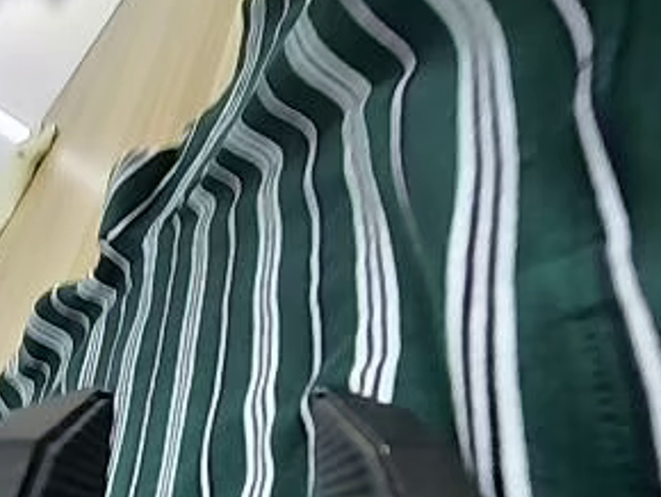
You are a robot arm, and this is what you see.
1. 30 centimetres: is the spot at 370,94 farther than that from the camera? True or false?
False
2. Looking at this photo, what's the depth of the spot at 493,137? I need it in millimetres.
About 151 millimetres
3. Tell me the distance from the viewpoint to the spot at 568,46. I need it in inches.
About 5.8 inches
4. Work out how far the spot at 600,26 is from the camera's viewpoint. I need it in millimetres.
About 145 millimetres
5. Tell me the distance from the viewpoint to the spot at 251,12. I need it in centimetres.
About 29.9 centimetres
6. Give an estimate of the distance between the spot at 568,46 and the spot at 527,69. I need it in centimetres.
About 0.8 centimetres
